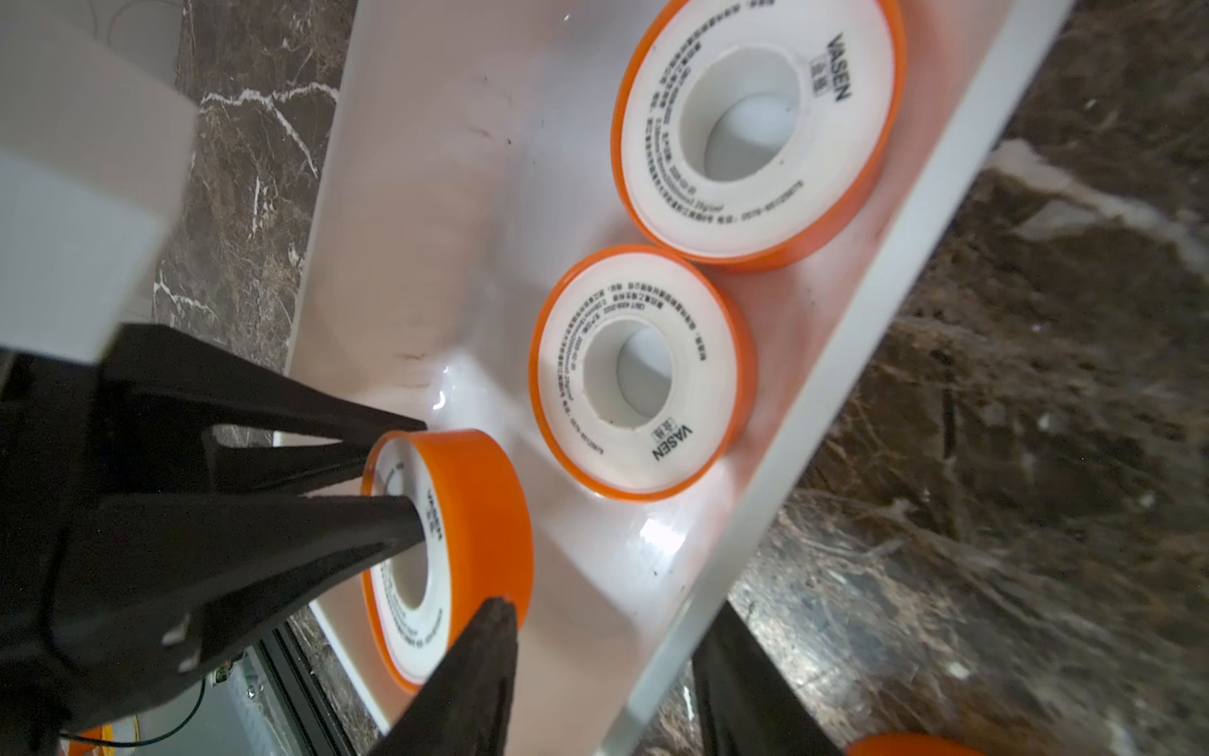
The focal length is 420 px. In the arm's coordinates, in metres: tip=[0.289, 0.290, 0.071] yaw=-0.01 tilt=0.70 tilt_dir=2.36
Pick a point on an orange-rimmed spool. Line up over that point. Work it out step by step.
Orange-rimmed spool: pixel (451, 470)
Spot straight below the gripper: (689, 538)
Error right in the picture ≈ -0.050 m
Error up in the picture ≈ 0.024 m
Picture right, in the arm's axes = (cos(yaw), sin(yaw)) = (cos(-0.01), sin(-0.01)) = (1.000, -0.010)
Picture up, in the arm's axes = (-sin(yaw), cos(yaw)) = (0.010, 1.000)
Move = error right · picture right + error up · picture up = -0.050 · (1.000, -0.010) + 0.024 · (0.010, 1.000) = (-0.050, 0.025) m
New position = tip + move = (0.289, 0.290) + (-0.050, 0.025) = (0.239, 0.315) m
Distance to move = √((-0.050)² + 0.025²) = 0.056 m
Lined up before the move (within 0.02 m)? 0.056 ≥ 0.02, so no
